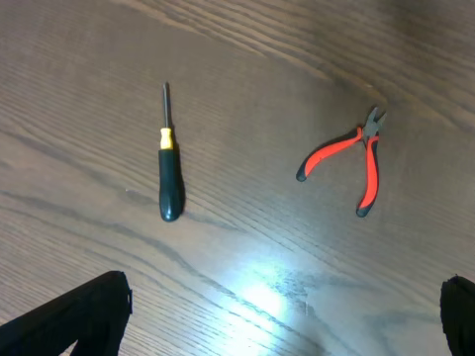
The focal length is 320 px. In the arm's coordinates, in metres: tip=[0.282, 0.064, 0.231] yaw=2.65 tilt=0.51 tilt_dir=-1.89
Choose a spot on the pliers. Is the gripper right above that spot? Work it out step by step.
Pliers: at (364, 133)
Where the gripper would land: (306, 221)
Offset right in the image ≈ 0.059 m
Offset up in the image ≈ 0.091 m
Image right, in the arm's axes = (cos(yaw), sin(yaw)) = (cos(2.65), sin(2.65)) = (-0.882, 0.472)
Image up, in the arm's axes = (-sin(yaw), cos(yaw)) = (-0.472, -0.882)
Move = offset right * image right + offset up * image up = 0.059 * (-0.882, 0.472) + 0.091 * (-0.472, -0.882) = (-0.095, -0.052) m
Target = tip + move = (0.282, 0.064) + (-0.095, -0.052) = (0.187, 0.012) m
Length of the move = sqrt((-0.095)^2 + (-0.052)^2) = 0.108 m
Lined up (within 0.02 m)? 0.108 >= 0.02, so no
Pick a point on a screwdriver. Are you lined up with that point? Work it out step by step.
Screwdriver: at (170, 179)
Where the gripper would land: (306, 221)
Offset right in the image ≈ -0.143 m
Offset up in the image ≈ 0.042 m
Image right, in the arm's axes = (cos(yaw), sin(yaw)) = (cos(2.65), sin(2.65)) = (-0.882, 0.472)
Image up, in the arm's axes = (-sin(yaw), cos(yaw)) = (-0.472, -0.882)
Move = offset right * image right + offset up * image up = -0.143 * (-0.882, 0.472) + 0.042 * (-0.472, -0.882) = (0.106, -0.105) m
Target = tip + move = (0.282, 0.064) + (0.106, -0.105) = (0.388, -0.041) m
Length of the move = sqrt(0.106^2 + (-0.105)^2) = 0.149 m
Lined up (within 0.02 m)? 0.149 >= 0.02, so no
